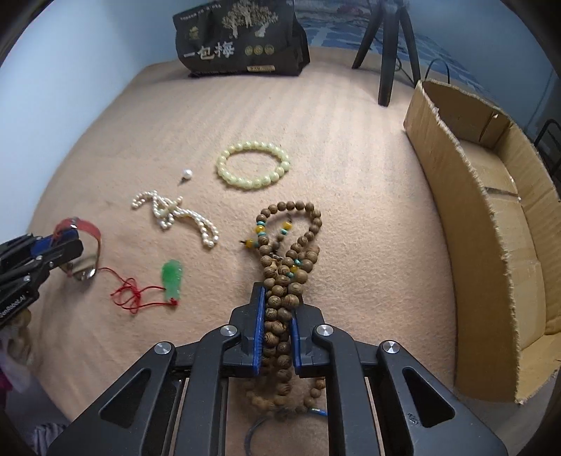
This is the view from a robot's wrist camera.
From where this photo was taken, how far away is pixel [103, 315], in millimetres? 134 mm.
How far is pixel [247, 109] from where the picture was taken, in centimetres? 22.3 cm.
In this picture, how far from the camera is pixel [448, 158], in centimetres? 10.3 cm.
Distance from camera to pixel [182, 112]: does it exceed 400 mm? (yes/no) No.
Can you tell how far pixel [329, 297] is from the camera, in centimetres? 12.4 cm.
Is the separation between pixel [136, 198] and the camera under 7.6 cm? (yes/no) No.
